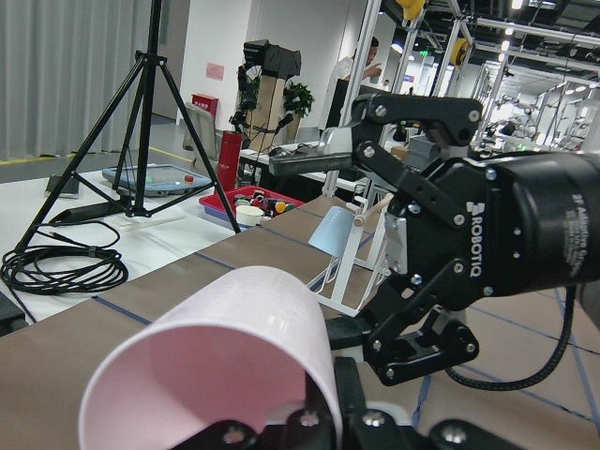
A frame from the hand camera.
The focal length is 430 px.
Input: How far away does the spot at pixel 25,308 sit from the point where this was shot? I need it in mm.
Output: 686mm
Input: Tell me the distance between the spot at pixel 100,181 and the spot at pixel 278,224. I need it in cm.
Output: 60cm
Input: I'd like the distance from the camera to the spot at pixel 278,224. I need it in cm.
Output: 112cm
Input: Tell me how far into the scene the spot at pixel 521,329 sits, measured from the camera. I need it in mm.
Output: 858mm
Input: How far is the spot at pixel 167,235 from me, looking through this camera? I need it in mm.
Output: 1089mm
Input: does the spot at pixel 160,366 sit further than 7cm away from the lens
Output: yes
